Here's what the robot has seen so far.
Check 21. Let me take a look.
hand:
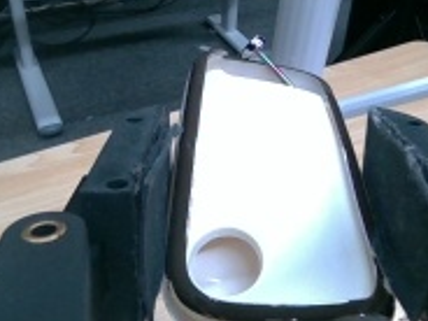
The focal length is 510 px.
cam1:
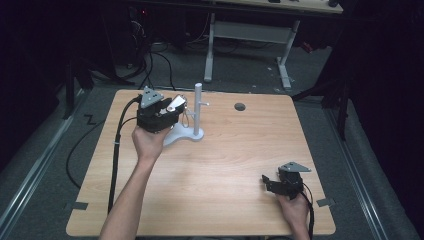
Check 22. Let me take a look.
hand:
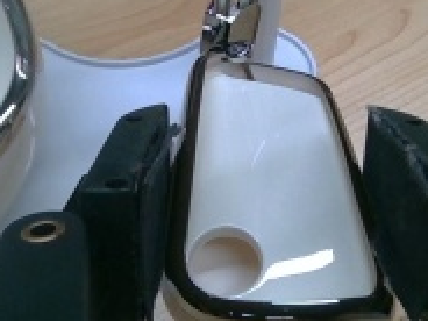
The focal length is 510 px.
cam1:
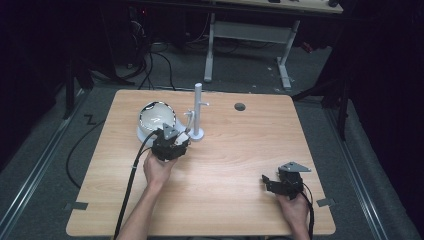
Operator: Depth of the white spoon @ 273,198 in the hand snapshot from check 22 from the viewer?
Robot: 9.4 cm.
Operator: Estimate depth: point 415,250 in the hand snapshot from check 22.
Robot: 8.1 cm.
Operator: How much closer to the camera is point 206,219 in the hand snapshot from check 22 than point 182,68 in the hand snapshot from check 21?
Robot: 165.1 cm.
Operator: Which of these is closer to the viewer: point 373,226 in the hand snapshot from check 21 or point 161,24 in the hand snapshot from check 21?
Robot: Point 373,226 in the hand snapshot from check 21.
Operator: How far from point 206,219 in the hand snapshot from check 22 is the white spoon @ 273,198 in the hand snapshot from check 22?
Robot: 1.3 cm.
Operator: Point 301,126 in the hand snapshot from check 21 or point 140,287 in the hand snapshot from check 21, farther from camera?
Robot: Point 301,126 in the hand snapshot from check 21.
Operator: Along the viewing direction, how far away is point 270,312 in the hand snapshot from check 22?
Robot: 8.3 cm.
